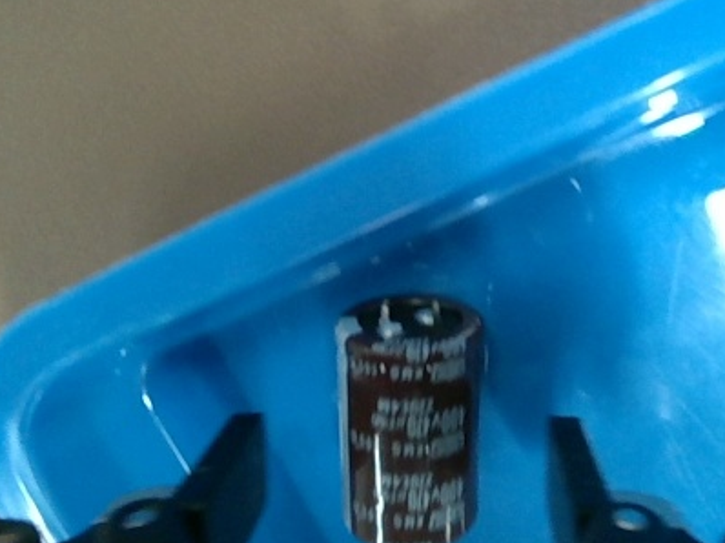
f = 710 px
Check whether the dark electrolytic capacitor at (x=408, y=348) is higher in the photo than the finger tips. Yes.
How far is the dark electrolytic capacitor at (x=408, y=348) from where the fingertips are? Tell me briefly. Estimated at 2.1 in.
